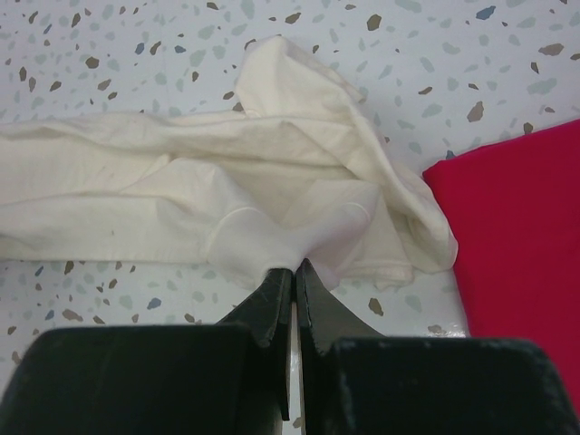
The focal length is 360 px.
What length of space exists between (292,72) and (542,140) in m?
0.23

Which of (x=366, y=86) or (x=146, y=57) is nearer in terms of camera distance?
(x=366, y=86)

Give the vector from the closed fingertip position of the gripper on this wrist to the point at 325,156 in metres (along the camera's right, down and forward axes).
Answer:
(0.029, -0.082, 0.196)

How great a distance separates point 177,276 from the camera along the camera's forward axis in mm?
405

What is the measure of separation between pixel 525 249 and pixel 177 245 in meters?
0.33

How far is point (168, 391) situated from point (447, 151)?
14.52 inches

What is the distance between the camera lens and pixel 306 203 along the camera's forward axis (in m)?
0.35

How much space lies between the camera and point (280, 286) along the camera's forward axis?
10.8 centimetres

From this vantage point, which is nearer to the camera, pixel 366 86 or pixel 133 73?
pixel 366 86

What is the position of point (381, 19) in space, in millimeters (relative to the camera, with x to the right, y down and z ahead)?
(91, -218, 378)

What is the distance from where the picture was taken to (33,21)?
48.6 centimetres

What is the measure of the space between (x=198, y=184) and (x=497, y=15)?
0.34m

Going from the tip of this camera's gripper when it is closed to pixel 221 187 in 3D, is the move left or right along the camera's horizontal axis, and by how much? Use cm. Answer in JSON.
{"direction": "left", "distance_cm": 7.4}

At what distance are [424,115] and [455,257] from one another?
148mm

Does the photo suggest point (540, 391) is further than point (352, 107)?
No

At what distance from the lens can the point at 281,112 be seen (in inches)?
14.06

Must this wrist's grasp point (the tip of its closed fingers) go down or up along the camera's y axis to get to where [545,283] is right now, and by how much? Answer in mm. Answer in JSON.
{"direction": "down", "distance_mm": 32}

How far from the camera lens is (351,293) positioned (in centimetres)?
36.1

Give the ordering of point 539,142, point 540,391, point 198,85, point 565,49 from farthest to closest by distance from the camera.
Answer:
point 198,85
point 565,49
point 539,142
point 540,391

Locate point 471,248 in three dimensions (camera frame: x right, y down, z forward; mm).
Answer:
(151, 22, 308)

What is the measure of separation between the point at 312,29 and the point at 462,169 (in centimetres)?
22.7

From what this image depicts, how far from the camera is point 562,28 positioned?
13.31 inches

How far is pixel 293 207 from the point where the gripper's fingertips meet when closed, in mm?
216

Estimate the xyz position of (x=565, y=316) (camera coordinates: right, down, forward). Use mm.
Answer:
(220, 77, 289)

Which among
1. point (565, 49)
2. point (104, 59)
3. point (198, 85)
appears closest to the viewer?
point (565, 49)

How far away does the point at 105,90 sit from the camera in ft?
1.47

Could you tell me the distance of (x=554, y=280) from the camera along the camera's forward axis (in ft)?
0.96
